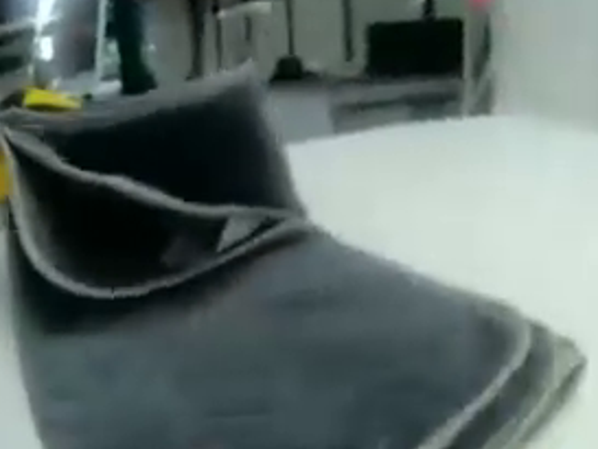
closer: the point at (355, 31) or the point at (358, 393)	the point at (358, 393)
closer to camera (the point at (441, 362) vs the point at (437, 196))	the point at (441, 362)
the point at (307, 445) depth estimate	0.13 m
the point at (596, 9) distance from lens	1.91 m
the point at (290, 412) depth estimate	0.14 m
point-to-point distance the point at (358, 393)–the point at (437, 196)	0.30 m
